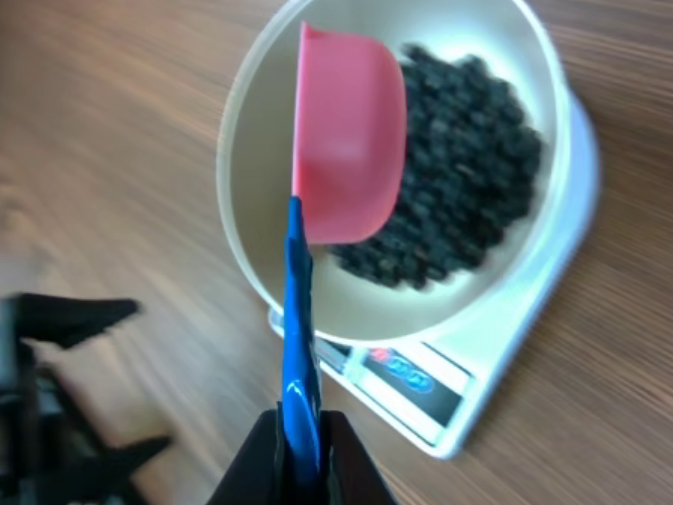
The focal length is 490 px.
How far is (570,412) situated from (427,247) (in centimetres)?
11.6

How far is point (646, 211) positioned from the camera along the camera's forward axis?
244mm

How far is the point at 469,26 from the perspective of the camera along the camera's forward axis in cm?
21.9

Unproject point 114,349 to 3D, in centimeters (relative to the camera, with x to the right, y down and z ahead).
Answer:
(-23.7, 10.4, 50.5)

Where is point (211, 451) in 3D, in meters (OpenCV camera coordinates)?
(-0.111, 0.175, 0.420)

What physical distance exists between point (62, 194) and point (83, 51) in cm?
16.6

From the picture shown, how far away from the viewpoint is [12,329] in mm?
292

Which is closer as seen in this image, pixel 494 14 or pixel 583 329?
pixel 494 14

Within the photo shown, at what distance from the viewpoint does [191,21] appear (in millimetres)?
429

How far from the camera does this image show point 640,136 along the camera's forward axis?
0.245 metres

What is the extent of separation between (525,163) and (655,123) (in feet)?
0.234

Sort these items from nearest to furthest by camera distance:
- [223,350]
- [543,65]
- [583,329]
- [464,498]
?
[543,65], [583,329], [464,498], [223,350]

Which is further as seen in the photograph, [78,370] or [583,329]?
[78,370]

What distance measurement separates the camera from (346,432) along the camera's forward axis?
82 millimetres

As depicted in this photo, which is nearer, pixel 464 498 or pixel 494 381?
pixel 494 381

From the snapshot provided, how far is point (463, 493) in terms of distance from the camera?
0.969ft

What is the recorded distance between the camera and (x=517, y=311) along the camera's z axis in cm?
25.4

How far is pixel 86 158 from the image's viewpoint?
530 millimetres

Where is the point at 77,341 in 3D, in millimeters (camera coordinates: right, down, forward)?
(-187, 65, 339)

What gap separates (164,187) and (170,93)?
0.285ft

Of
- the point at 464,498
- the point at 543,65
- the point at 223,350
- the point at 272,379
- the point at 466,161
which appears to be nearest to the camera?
the point at 543,65

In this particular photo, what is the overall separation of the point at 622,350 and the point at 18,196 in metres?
0.700

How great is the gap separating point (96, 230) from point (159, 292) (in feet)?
0.426
